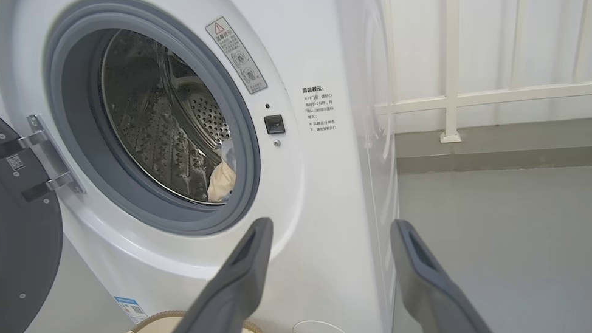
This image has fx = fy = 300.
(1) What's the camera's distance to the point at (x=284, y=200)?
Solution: 38.2 centimeters
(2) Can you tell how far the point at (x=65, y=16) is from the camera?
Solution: 35.5 centimeters
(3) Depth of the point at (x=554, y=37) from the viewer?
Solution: 80.8 centimeters
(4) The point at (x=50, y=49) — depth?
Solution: 38.1 centimeters
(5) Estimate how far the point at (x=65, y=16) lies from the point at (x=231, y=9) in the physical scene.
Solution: 21.2 centimeters
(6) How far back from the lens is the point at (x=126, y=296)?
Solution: 61.1 centimeters
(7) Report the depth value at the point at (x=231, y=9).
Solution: 29.0 centimeters
